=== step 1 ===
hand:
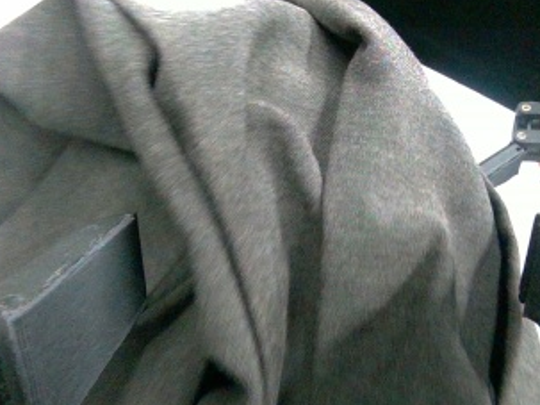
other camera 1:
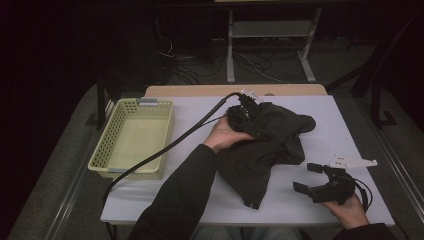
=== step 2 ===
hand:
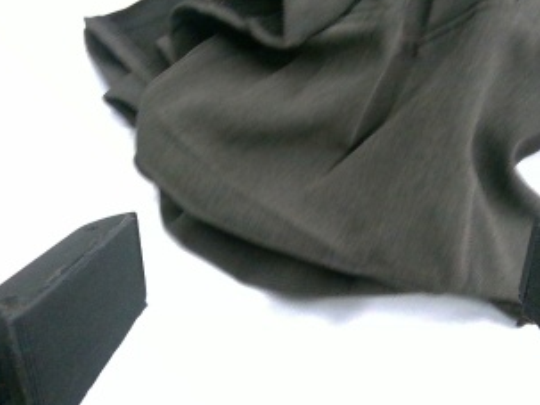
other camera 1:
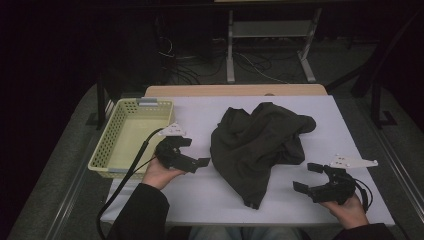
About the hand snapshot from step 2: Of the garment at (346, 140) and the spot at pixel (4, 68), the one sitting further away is the spot at pixel (4, 68).
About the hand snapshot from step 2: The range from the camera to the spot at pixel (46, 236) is twenty-two centimetres.
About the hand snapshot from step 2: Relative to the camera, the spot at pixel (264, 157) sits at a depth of twenty centimetres.
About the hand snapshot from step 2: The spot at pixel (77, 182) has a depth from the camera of twenty-five centimetres.
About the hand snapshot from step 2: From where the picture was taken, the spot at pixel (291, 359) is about twenty-one centimetres away.
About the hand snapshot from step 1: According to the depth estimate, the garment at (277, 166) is ten centimetres from the camera.
